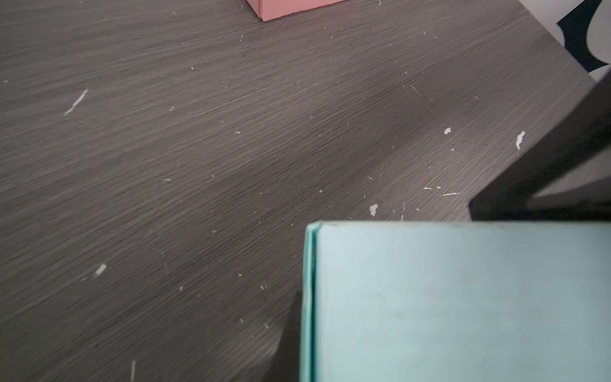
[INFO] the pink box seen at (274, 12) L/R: left
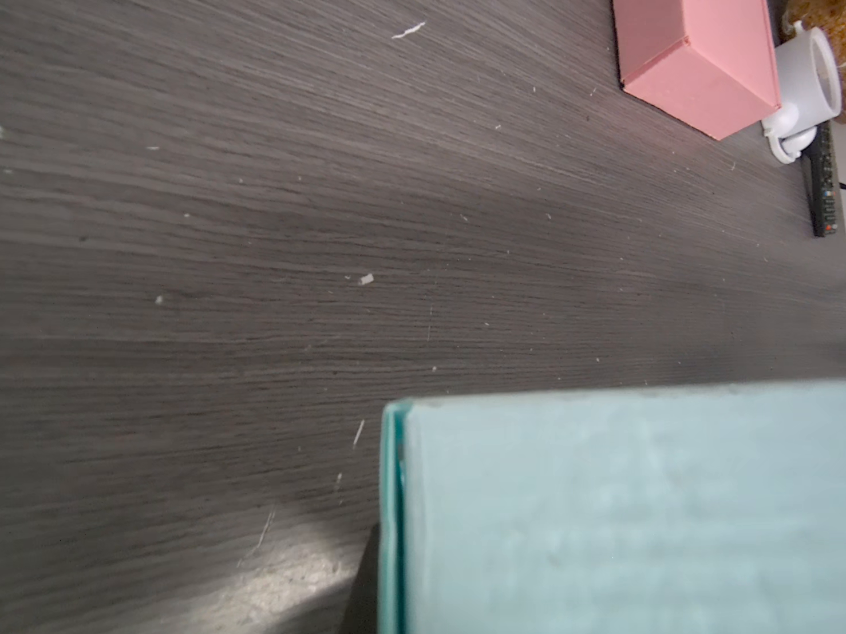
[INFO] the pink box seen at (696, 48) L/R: right
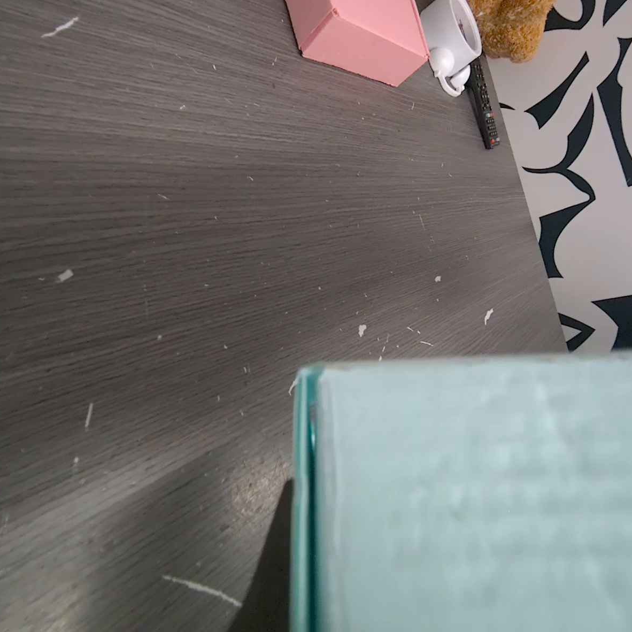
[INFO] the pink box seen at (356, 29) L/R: right
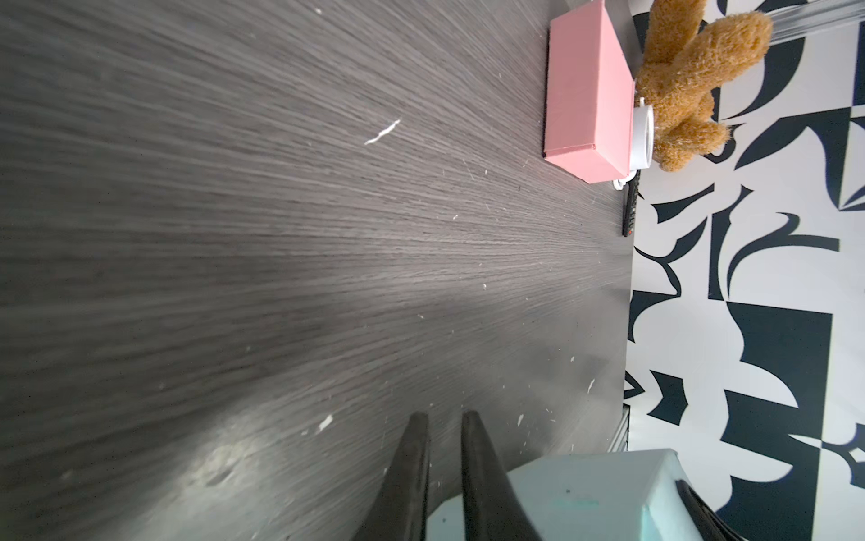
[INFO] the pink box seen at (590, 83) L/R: right
